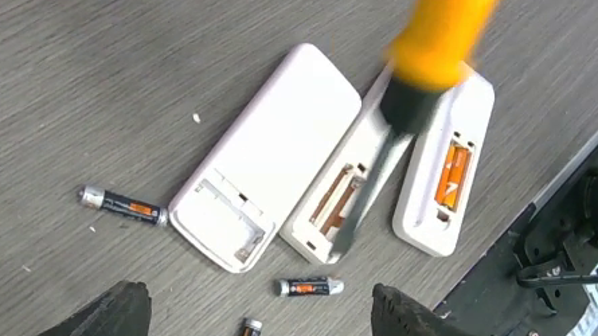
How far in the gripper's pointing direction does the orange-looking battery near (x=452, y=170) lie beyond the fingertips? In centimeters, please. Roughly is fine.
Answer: 17 centimeters forward.
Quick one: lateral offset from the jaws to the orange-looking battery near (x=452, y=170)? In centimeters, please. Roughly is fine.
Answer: Maybe 12 centimeters right.
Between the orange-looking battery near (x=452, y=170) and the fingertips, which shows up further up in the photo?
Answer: In the photo, the orange-looking battery near (x=452, y=170) appears further up.
